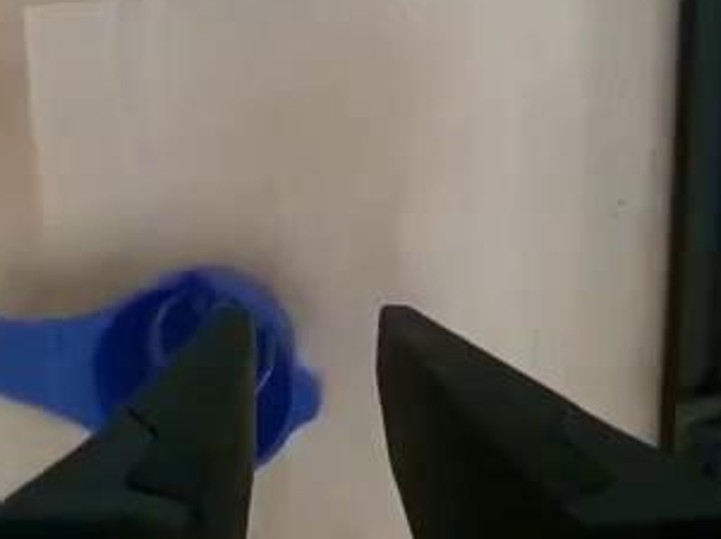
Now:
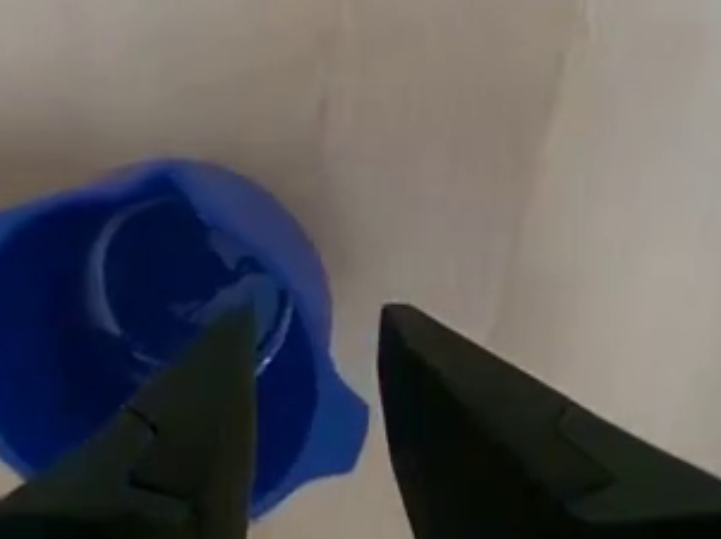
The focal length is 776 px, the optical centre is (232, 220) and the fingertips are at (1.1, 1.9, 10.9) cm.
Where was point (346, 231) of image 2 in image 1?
[301, 291]
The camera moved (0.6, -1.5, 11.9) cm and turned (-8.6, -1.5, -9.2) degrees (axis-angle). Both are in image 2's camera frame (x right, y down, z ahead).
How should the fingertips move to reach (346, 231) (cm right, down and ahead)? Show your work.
Same point in image 1: (301, 291)
Lens distortion: small
With the camera's turn undone = (301, 291) rotated by (8.6, 1.5, 9.2) degrees = (318, 187)
Shift in y = 187 - 231 = -44 px
Pixels from centre = 187 - 220 = -33 px
Depth = (focal length * move down - pixels from centre * move ahead) / shift = (776 * (-1.5) - (-33) * 11.9) / (-44) = (-1164 - (-392.7)) / (-44) = -771.3 / (-44) = 17.5 cm
Right of the camera = (x - centre x) * depth / focal length = (346 - 232) * 17.5 / 776 = 2.6 cm
Down from the camera = (y - centre y) * depth / focal length = (231 - 220) * 17.5 / 776 = 0.2 cm
From the fingertips = (right, down, depth) - fingertips = (2.6, 0.2, 17.5) - (1.1, 1.9, 10.9) = (1.5, -1.7, 6.6) cm
Between the fingers? no
